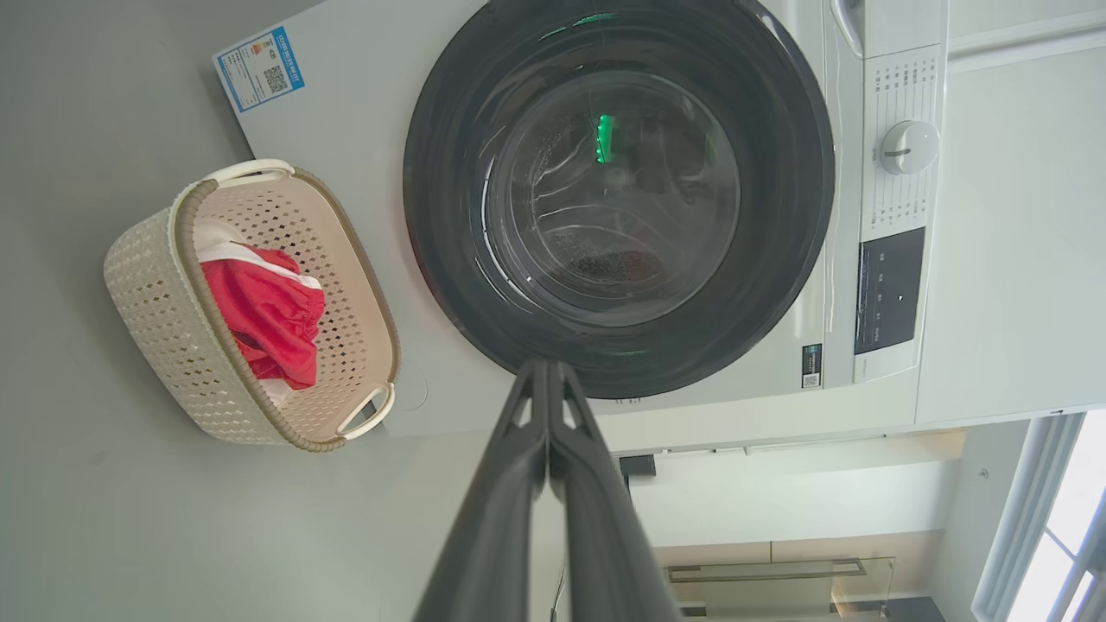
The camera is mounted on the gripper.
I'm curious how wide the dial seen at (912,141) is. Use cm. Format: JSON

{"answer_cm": 6.3}

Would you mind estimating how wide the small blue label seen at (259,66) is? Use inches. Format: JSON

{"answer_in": 2.6}

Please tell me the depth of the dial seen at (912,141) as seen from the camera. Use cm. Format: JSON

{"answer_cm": 44.0}

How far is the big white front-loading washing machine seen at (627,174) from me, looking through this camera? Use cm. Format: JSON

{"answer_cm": 48.6}

